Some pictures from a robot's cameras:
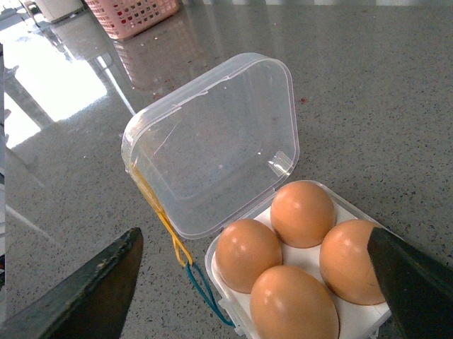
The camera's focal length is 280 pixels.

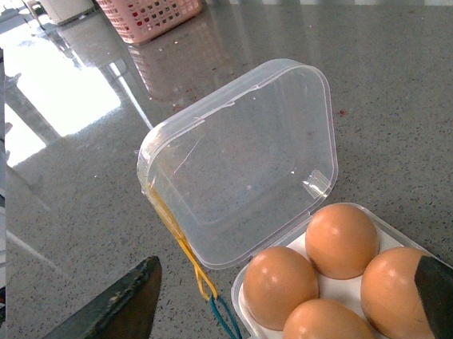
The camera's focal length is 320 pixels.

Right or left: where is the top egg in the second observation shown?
right
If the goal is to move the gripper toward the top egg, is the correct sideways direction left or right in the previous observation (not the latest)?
right
